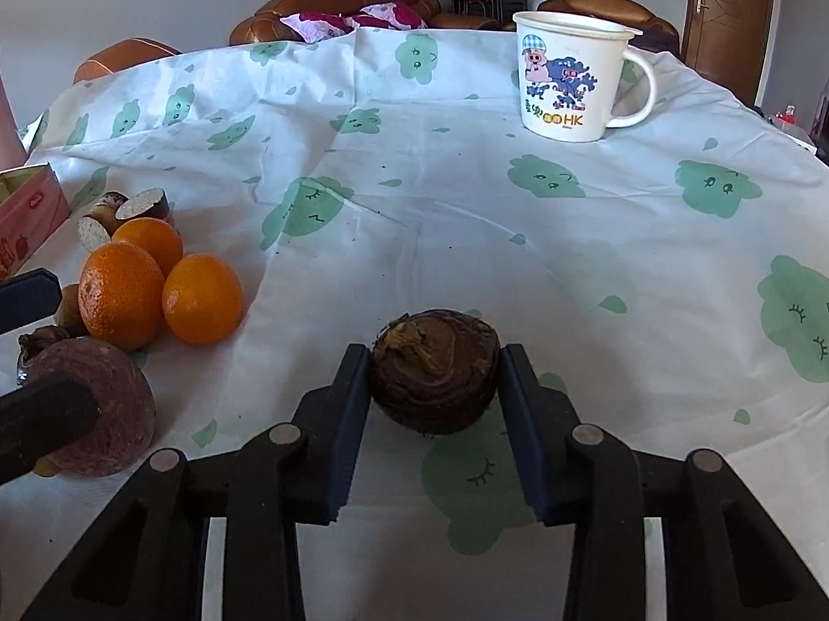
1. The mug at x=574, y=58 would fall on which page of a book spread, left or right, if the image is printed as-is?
right
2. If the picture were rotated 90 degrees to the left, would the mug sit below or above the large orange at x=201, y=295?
above
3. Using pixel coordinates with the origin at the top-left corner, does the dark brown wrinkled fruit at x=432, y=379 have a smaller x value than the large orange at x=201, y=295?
no
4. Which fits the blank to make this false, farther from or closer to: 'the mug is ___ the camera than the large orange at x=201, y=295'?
closer to
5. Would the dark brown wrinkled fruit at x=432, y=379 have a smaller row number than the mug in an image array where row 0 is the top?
no
